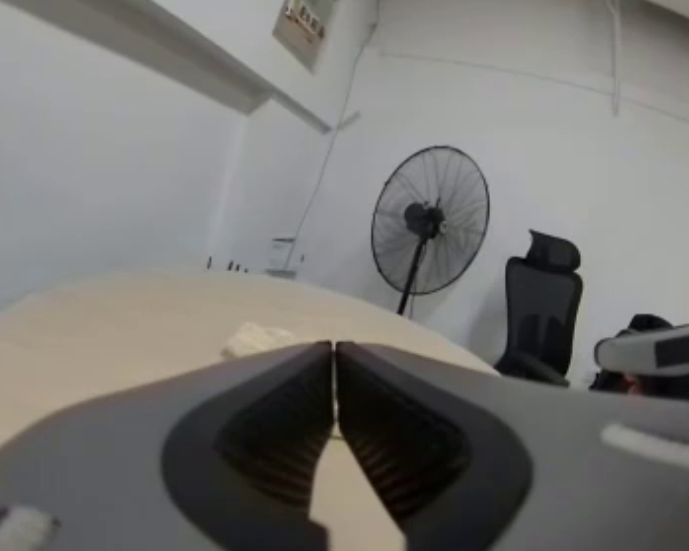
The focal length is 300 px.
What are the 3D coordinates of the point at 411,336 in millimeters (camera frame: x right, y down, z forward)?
(175, 165, 795)

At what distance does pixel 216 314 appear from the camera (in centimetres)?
61.9

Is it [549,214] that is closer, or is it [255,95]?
[255,95]

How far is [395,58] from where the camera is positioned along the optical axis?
5.342ft

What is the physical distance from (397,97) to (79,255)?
1.888m

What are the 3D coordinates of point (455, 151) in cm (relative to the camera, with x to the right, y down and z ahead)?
(53.8, -57.7, 128.6)

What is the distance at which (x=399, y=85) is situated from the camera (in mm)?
1661

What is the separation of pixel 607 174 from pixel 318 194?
185.1cm

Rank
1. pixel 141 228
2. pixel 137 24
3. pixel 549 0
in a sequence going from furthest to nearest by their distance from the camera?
pixel 549 0
pixel 141 228
pixel 137 24

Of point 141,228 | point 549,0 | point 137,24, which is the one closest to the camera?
point 137,24

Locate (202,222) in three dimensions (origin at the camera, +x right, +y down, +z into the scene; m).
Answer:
(-0.673, -0.230, 1.309)

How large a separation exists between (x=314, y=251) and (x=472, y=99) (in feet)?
4.717

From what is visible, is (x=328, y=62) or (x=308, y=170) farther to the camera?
(x=308, y=170)

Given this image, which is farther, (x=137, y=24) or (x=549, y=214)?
(x=549, y=214)

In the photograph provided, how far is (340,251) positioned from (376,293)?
1.170 feet

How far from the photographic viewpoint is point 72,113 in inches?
23.57

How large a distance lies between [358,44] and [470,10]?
82.8 cm

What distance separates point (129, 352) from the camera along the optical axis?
413 mm

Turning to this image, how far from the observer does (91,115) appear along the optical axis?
657mm

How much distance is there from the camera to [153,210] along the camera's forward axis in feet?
3.395

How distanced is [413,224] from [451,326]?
76.3 centimetres

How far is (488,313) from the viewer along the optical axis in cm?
176.3

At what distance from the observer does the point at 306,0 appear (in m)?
1.081
